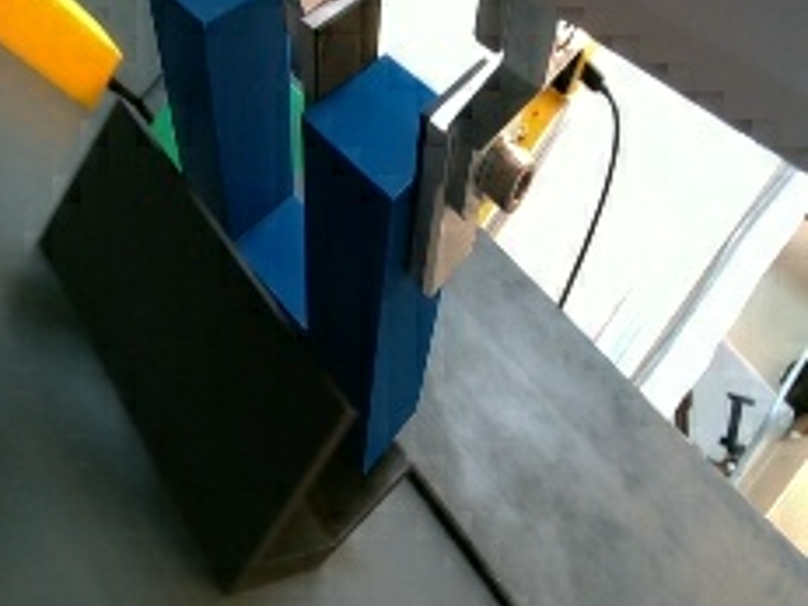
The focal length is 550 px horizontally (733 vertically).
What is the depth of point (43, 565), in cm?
10.5
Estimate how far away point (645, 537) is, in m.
0.365
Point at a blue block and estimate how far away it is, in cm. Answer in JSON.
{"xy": [218, 19], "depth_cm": 14.9}
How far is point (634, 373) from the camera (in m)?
0.489
